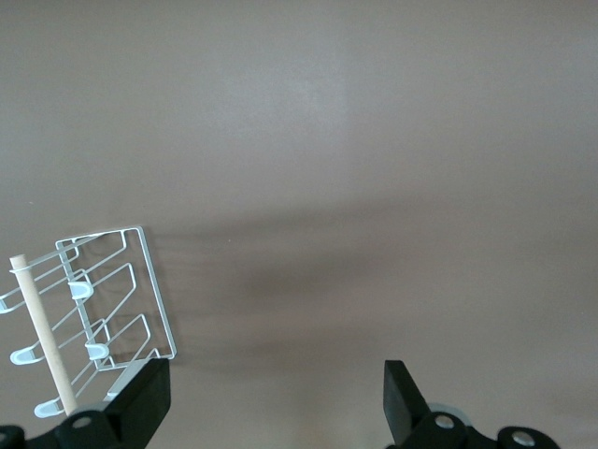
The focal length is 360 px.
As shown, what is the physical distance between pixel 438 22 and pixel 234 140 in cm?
32.9

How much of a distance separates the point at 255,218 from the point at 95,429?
1.518 feet

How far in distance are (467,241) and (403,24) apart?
336 mm

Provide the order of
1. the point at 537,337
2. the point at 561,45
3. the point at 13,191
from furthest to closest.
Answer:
the point at 537,337
the point at 13,191
the point at 561,45

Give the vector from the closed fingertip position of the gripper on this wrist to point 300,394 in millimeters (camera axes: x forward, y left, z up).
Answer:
(468, -8, -228)

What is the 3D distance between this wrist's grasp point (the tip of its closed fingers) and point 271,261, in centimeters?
41.2

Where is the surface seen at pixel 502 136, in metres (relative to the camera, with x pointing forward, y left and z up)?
(0.536, -0.298, 0.138)

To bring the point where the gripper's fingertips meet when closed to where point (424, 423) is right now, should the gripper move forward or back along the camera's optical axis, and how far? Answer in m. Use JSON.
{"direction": "back", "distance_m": 0.060}

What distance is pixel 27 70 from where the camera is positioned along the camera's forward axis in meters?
0.503

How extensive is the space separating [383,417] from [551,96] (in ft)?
1.928

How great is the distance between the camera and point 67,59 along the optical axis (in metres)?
0.500

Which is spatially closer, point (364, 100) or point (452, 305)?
point (364, 100)

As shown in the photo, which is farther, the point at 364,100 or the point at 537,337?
the point at 537,337

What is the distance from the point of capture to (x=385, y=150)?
0.537m

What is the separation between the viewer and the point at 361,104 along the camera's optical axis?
52.2 centimetres

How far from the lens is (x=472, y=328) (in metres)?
0.608

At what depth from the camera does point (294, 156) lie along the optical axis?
1.763 feet

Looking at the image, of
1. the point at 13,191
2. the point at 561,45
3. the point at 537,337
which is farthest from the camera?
the point at 537,337

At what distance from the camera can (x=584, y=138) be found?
53.9 centimetres

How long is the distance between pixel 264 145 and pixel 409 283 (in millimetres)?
317

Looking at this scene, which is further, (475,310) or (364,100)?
(475,310)

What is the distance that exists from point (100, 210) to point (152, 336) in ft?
0.723

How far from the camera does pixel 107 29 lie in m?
0.493

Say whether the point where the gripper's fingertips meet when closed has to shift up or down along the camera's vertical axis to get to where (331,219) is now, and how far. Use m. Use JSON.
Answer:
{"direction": "up", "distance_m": 0.076}

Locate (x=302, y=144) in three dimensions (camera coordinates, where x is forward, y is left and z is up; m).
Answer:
(0.533, -0.001, 0.123)

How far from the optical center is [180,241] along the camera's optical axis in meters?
0.564

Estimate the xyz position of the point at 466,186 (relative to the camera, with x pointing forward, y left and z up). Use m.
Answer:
(0.552, -0.252, 0.064)
